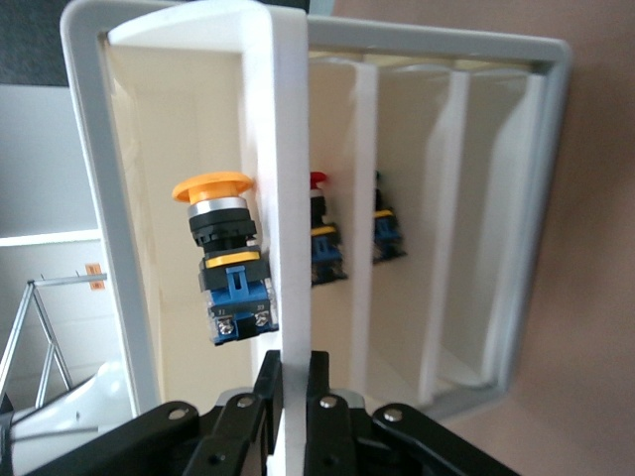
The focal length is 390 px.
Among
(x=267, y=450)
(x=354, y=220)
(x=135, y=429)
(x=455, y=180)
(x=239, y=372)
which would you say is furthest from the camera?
(x=239, y=372)

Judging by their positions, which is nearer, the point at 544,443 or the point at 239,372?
the point at 239,372

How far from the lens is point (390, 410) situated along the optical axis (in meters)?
0.11

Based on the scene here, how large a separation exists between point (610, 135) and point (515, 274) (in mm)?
114

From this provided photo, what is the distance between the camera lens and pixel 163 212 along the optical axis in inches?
10.09

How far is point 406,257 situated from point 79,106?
23.6 centimetres

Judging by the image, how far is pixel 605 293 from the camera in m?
0.25

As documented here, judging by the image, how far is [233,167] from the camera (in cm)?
23.6

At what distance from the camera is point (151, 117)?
0.777 feet

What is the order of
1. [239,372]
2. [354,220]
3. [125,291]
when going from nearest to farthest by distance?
[125,291] < [354,220] < [239,372]

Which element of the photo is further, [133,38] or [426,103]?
[426,103]

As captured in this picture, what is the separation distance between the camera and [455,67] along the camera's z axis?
9.13 inches

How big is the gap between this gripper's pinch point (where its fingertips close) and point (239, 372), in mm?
124

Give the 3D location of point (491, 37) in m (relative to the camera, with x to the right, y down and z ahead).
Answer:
(0.100, -0.120, 0.222)

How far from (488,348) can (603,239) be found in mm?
124

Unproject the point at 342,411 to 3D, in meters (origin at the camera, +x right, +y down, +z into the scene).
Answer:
(0.007, 0.050, 0.114)

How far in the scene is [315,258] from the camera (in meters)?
0.26

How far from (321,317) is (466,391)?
0.15 meters

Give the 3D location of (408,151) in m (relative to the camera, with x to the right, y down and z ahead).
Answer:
(0.065, -0.068, 0.287)

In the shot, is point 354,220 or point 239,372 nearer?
point 354,220

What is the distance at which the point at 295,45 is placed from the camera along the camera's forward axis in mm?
117

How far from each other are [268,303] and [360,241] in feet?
0.32

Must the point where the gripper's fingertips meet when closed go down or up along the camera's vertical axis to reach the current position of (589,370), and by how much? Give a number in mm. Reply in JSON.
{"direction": "down", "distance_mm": 28}

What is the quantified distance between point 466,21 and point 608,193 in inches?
7.84

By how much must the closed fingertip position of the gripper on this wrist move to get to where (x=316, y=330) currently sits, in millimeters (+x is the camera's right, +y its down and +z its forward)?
(7, 4, 126)

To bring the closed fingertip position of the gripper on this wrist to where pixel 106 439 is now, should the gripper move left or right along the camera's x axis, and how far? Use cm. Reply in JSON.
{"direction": "left", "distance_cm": 4.5}

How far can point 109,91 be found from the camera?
161mm
